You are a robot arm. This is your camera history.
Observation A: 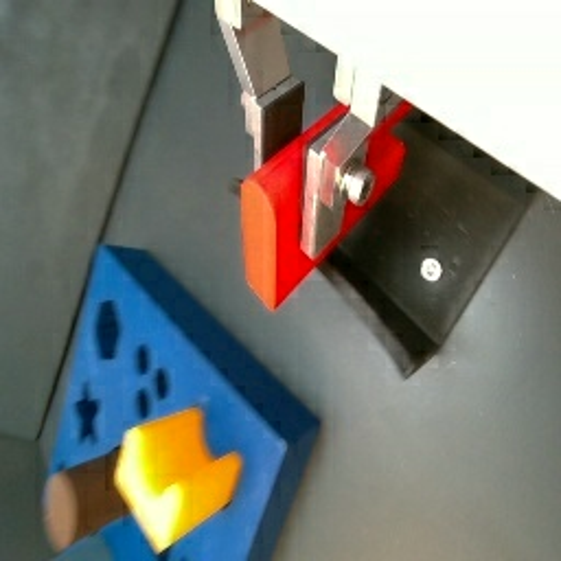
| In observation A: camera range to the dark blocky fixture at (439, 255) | 20 centimetres |
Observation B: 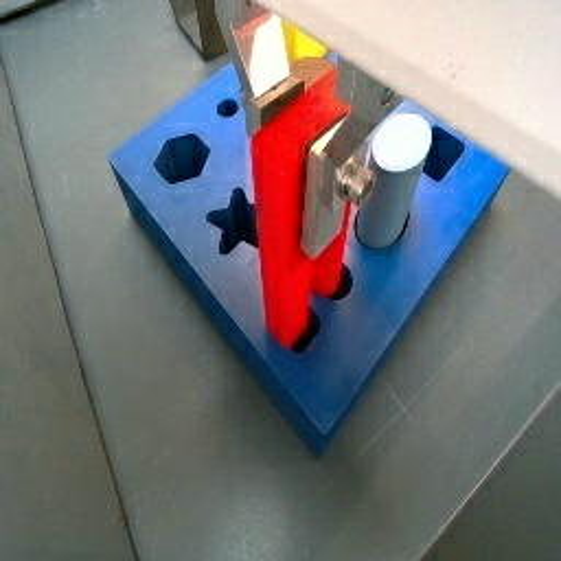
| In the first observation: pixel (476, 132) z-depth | 7 centimetres |
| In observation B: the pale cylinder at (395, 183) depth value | 19 centimetres |
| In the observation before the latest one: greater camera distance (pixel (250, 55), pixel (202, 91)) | pixel (202, 91) |
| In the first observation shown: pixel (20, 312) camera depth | 41 centimetres |
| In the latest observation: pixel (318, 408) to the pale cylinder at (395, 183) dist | 10 centimetres |
